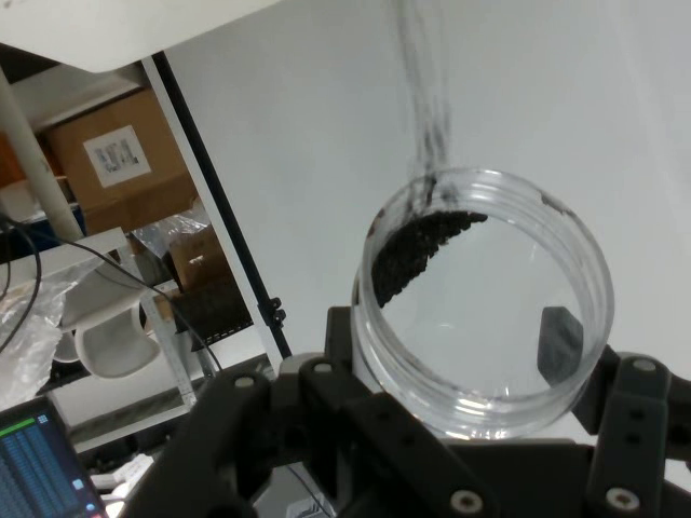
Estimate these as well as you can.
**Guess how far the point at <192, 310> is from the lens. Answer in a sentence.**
The point at <192, 310> is at a depth of 167.9 cm.

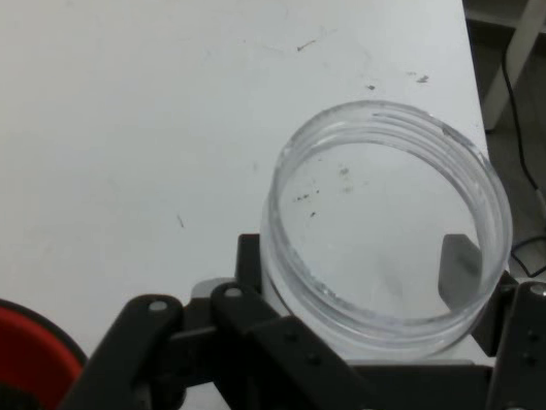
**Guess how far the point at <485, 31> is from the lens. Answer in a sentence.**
The point at <485, 31> is at a depth of 150.2 cm.

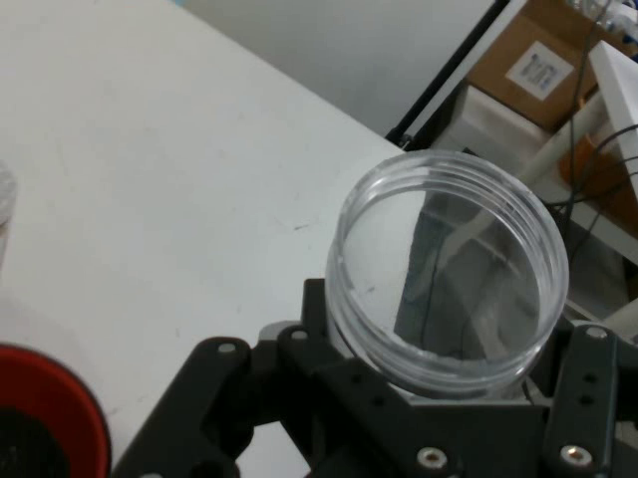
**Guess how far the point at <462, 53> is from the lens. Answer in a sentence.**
The point at <462, 53> is at a depth of 93.5 cm.

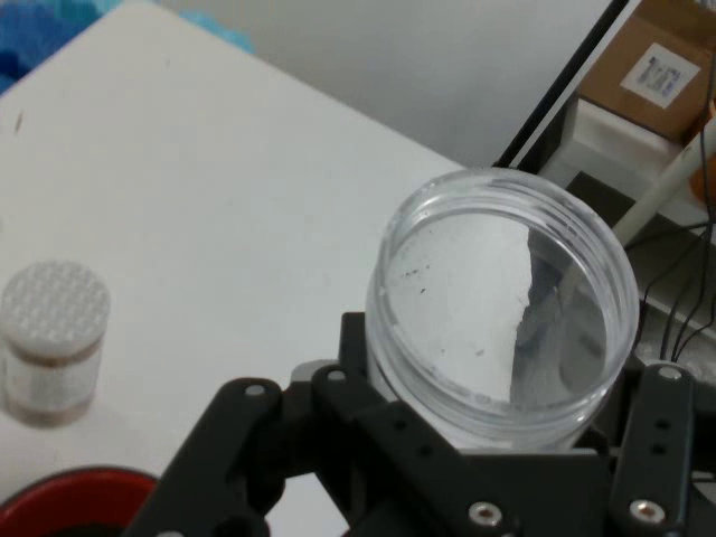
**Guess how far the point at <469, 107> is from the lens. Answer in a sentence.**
The point at <469, 107> is at a depth of 128.4 cm.

